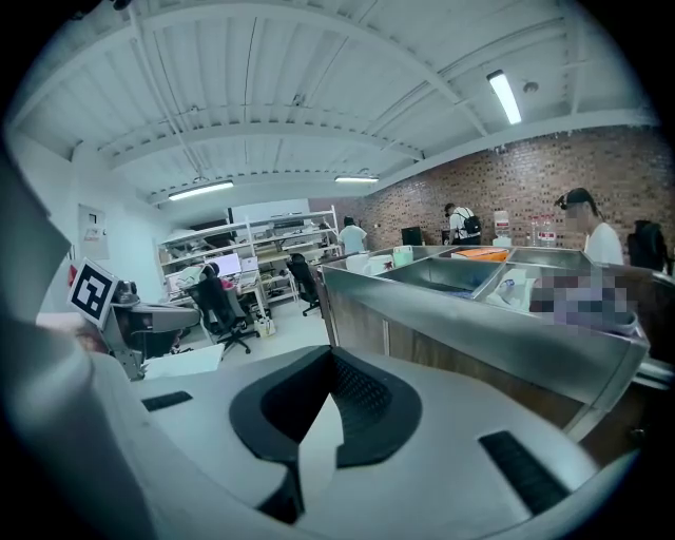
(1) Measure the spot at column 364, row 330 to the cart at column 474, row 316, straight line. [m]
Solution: It's about 0.312 metres.
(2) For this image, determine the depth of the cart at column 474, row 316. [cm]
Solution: Roughly 14.5 centimetres from the viewpoint.
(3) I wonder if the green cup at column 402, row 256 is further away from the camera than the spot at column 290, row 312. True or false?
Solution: False
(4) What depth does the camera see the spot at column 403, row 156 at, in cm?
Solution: I'd say 305.4 centimetres.
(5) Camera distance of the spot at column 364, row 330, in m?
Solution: Its depth is about 0.423 metres.
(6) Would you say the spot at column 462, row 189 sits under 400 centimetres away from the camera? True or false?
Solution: True
